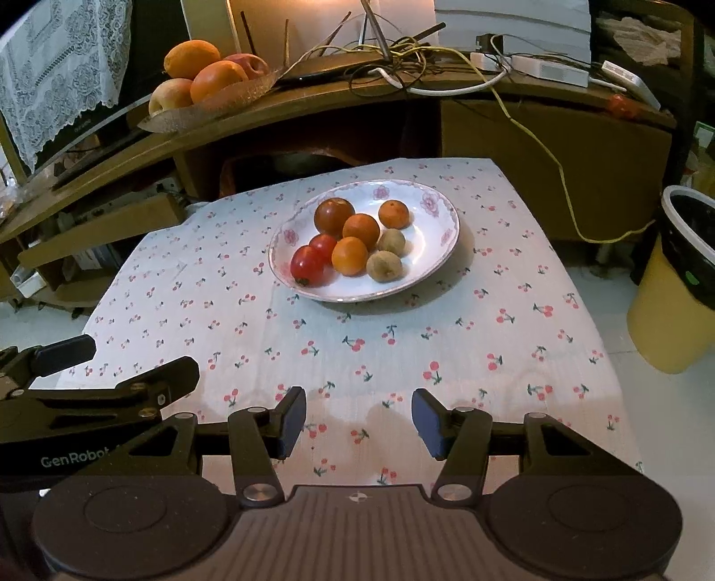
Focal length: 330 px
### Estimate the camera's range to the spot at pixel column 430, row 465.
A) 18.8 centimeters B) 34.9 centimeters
A

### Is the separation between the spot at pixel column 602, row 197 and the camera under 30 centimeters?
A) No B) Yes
A

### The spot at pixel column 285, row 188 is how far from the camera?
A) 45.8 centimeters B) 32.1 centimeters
A

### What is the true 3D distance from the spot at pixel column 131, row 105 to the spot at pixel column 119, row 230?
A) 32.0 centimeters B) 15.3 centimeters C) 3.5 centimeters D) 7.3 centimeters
A

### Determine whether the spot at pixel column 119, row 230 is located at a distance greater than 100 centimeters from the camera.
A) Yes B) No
B

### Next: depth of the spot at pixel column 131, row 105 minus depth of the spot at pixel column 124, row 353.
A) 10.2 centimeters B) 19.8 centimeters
B

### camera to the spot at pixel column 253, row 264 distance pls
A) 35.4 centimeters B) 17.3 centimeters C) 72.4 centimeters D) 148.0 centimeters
A

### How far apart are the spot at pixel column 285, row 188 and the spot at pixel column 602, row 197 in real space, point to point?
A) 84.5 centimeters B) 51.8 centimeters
B

